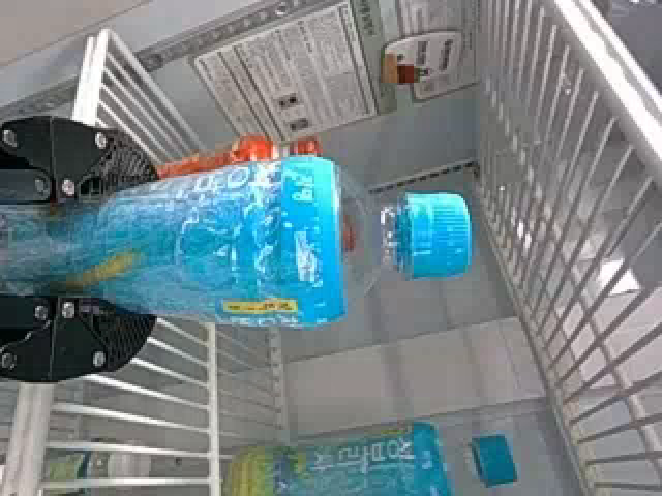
1. Please estimate how far pixel x=460, y=319 lies from pixel x=551, y=373. Answer in mm. A rough figure will do. Answer in JSON.
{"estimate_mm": 104}
2. closer one? pixel x=512, y=176 / pixel x=460, y=319
Answer in JSON.
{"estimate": "pixel x=512, y=176"}
3. So how far away from us is pixel x=34, y=463 in this picture? Answer in mm. A rough figure will do. Answer in JSON.
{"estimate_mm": 182}
4. Pixel x=540, y=267 closer than pixel x=121, y=352? Answer in JSON.
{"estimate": false}
5. Find the distance between pixel x=34, y=463 and pixel x=540, y=267. Answer in mm. A rough figure will do. Answer in JSON.
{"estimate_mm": 392}
6. Taking depth into account, what's the distance between pixel x=512, y=176 and pixel x=381, y=366? Answer in mm. A rough figure will do. Answer in JSON.
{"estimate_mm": 240}
7. Could you estimate how far pixel x=381, y=366 is from the camera? Answer in mm. A rough figure will do. Answer in JSON.
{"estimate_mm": 503}
